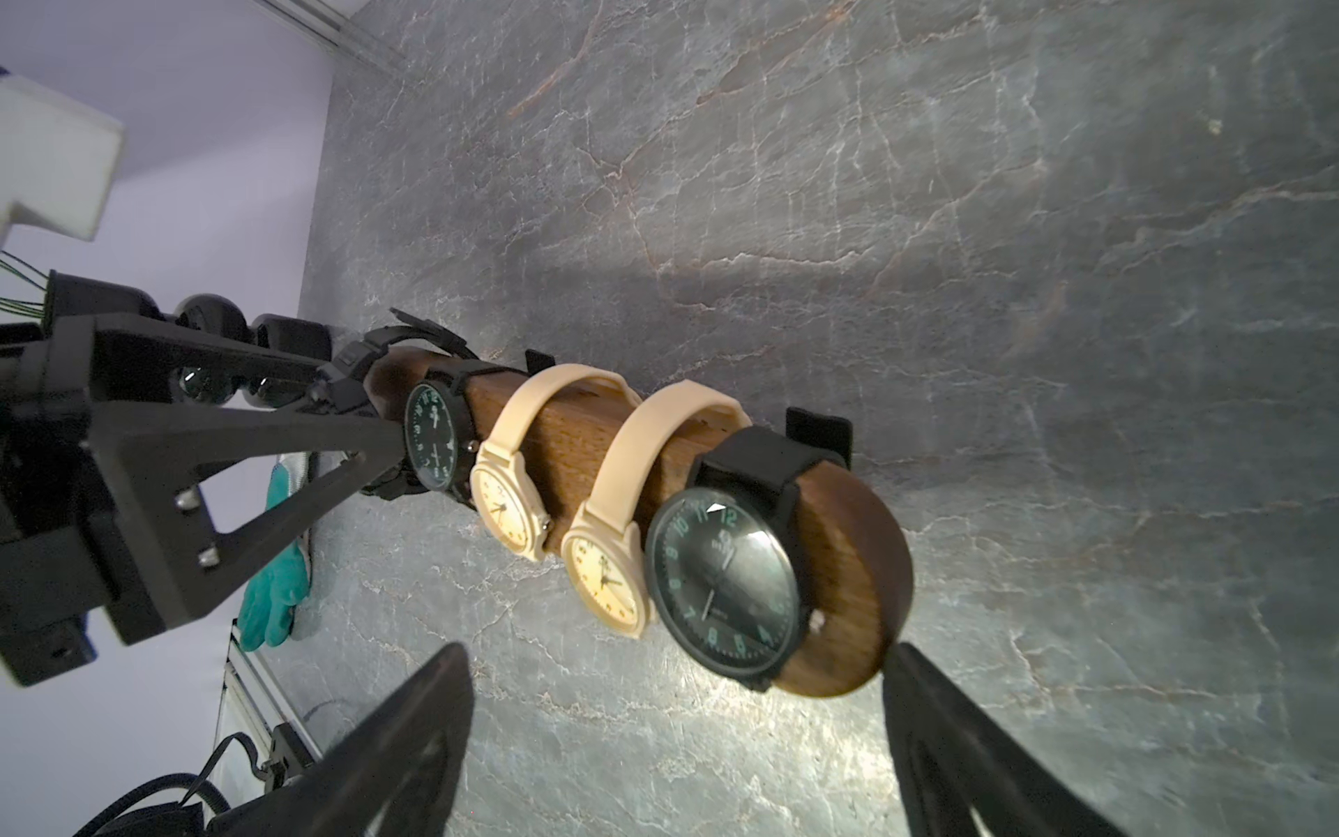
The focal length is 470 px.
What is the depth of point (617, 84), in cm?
26.5
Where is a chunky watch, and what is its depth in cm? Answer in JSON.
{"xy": [602, 542], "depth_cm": 11.9}
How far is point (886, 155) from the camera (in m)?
0.177
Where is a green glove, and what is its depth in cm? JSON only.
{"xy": [281, 585], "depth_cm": 45.0}
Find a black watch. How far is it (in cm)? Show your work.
Pixel: (727, 565)
Endpoints: (647, 534), (808, 569)
Size in pixels = √((808 - 647)² + (569 - 534)²) = 165 px
Physical size ≈ 3.7 cm
Depth = focal length × physical size / size in pixels = 470 × 3.7 / 165 = 10.5 cm
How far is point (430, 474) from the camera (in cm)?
18.0
